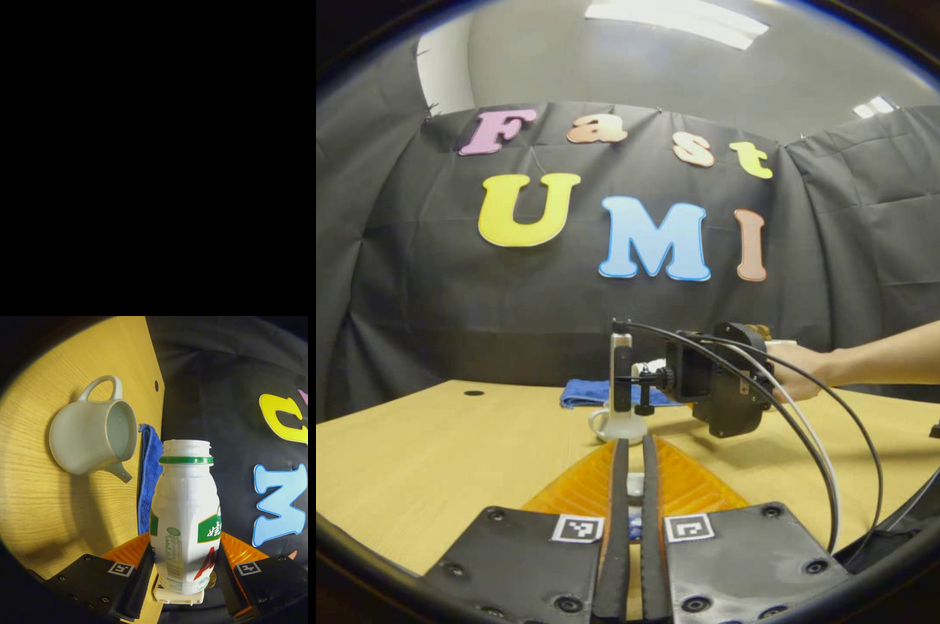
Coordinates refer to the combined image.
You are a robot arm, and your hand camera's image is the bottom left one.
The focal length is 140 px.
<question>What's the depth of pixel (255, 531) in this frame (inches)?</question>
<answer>about 13.3 inches</answer>
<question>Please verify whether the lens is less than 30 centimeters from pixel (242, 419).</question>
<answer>no</answer>
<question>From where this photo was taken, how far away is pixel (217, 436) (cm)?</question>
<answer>about 42.3 centimeters</answer>
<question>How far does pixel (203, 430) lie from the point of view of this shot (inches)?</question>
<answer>about 17.4 inches</answer>
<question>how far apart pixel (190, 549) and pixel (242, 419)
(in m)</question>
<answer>about 0.523 meters</answer>
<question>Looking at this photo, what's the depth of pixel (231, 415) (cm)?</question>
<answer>about 41.4 centimeters</answer>
